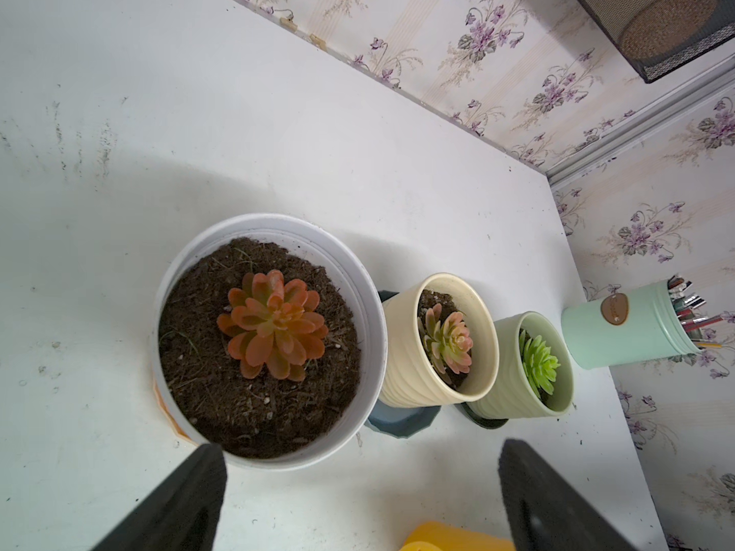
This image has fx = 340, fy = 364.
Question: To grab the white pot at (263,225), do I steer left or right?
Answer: Left.

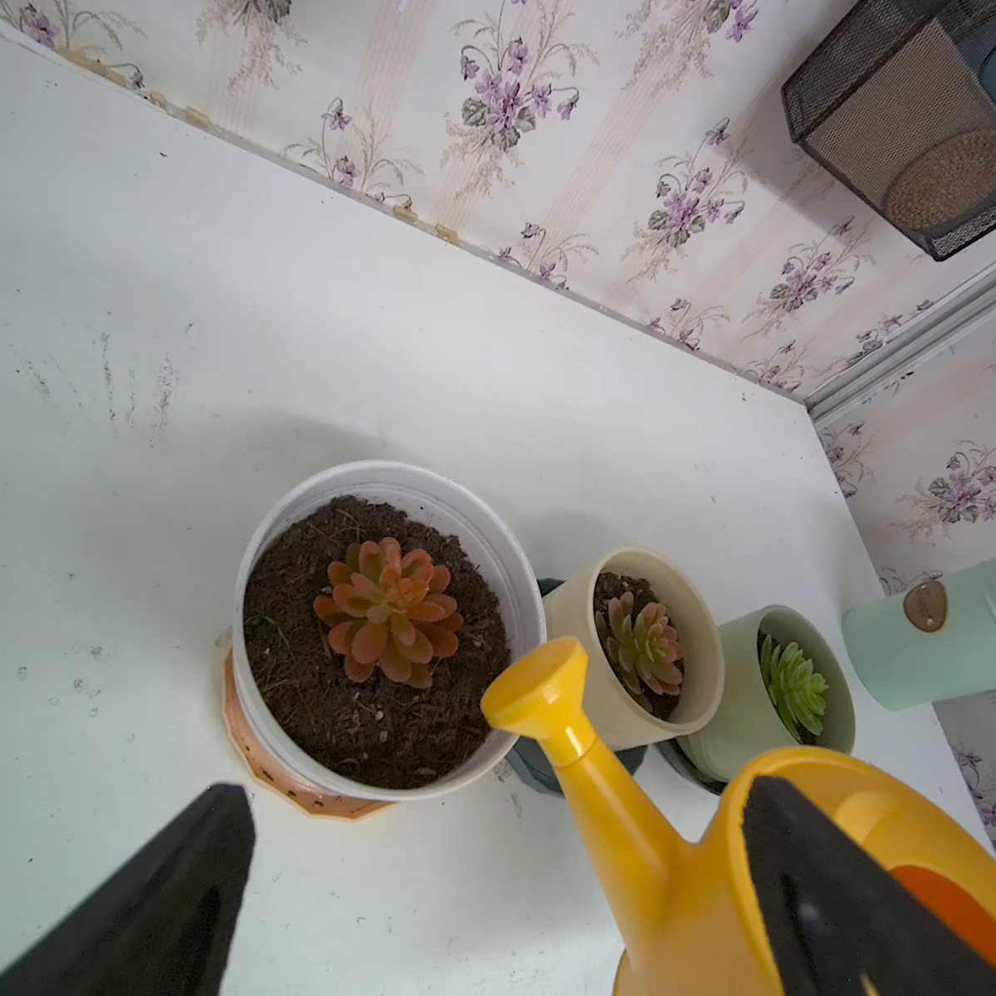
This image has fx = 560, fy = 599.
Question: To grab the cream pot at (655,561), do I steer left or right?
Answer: Right.

